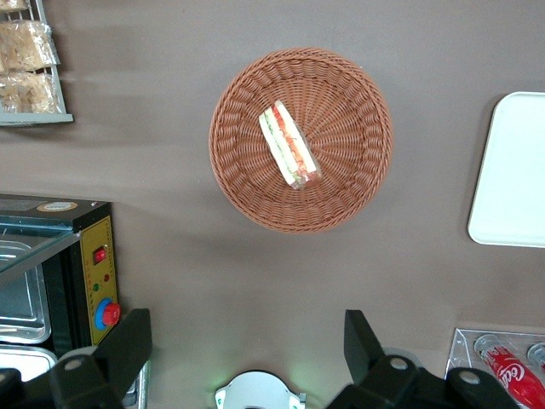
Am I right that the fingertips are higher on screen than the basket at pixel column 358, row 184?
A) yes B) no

B

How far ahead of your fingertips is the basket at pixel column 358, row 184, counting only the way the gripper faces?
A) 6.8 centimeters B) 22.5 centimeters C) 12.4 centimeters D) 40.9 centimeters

D

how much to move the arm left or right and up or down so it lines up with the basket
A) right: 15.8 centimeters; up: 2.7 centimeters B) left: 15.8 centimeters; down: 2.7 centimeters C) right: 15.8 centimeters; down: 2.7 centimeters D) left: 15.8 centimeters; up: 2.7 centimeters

A

